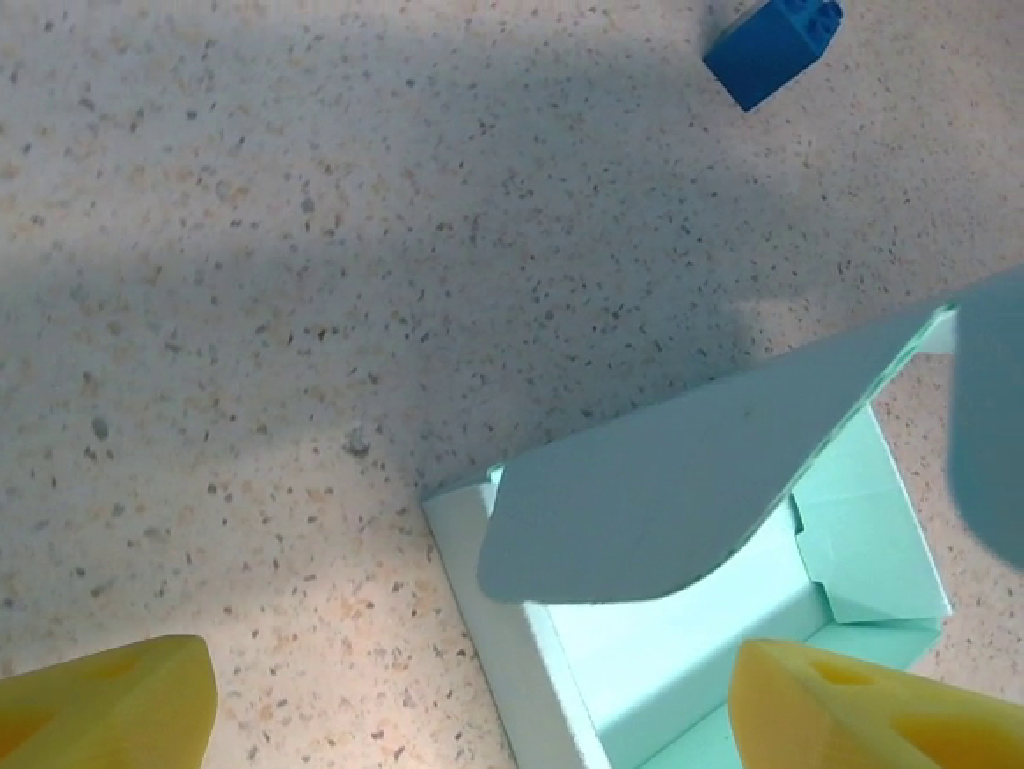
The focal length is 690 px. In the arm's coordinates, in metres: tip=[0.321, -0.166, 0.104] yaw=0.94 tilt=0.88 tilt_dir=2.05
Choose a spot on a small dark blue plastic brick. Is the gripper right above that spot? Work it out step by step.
Small dark blue plastic brick: at (780, 36)
Going straight down, the gripper lands at: (296, 649)
Gap right in the image ≈ 0.171 m
Gap up in the image ≈ 0.240 m
Image right, in the arm's axes = (cos(yaw), sin(yaw)) = (cos(0.94), sin(0.94)) = (0.590, 0.808)
Image up, in the arm's axes = (-sin(yaw), cos(yaw)) = (-0.808, 0.590)
Move = gap right × image right + gap up × image up = 0.171 × (0.590, 0.808) + 0.240 × (-0.808, 0.590) = (-0.093, 0.280) m
New position = tip + move = (0.321, -0.166) + (-0.093, 0.280) = (0.228, 0.114) m
Length of the move = √((-0.093)² + 0.280²) = 0.295 m
Lined up (within 0.02 m)? 0.295 ≥ 0.02, so no
